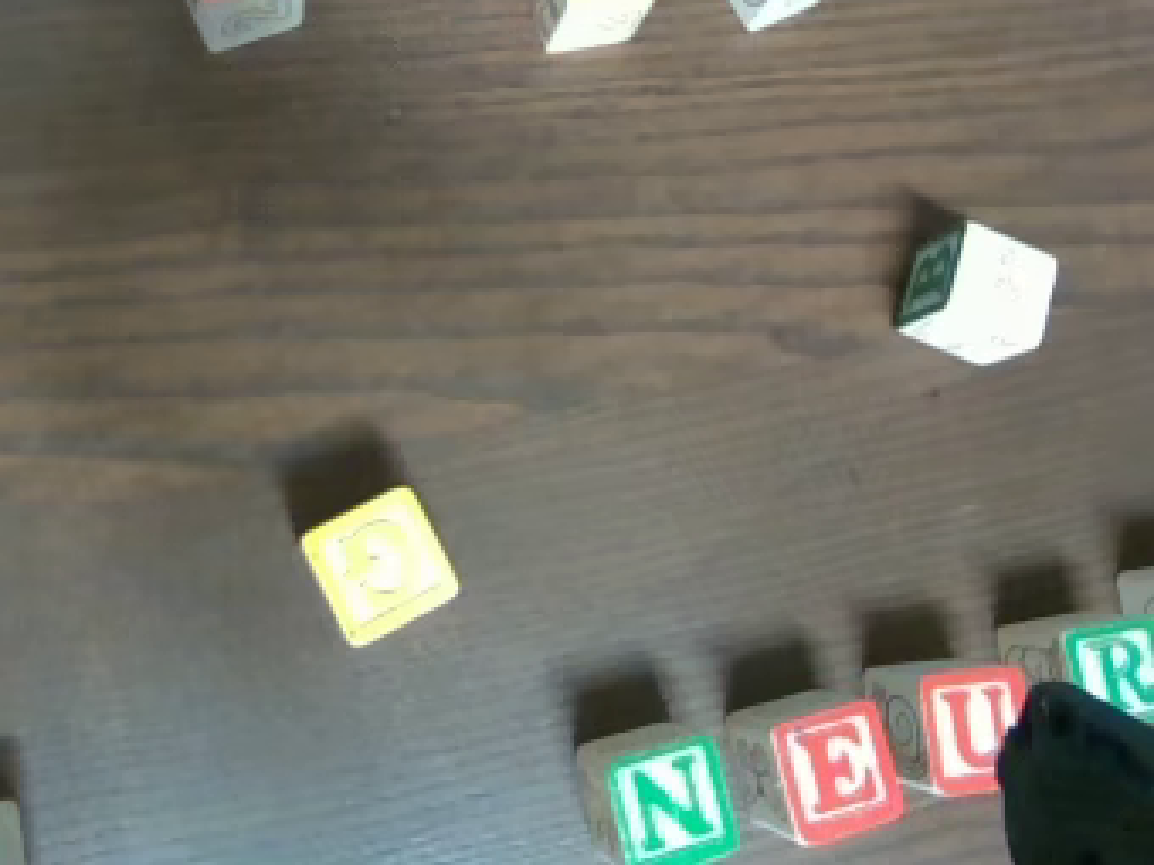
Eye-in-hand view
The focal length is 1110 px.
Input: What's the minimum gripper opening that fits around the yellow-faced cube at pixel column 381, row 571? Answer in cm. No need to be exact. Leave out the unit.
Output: 3
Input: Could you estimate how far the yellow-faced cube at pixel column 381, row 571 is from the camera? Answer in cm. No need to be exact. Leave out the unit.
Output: 27
